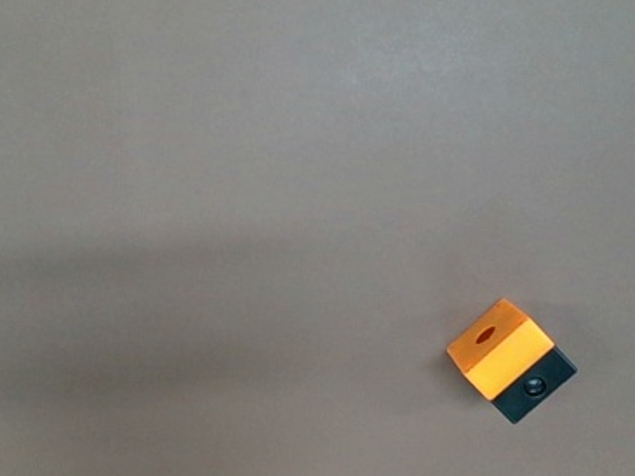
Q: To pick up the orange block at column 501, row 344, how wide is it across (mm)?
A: 69 millimeters
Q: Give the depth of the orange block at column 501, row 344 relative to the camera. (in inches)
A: 21.8 inches
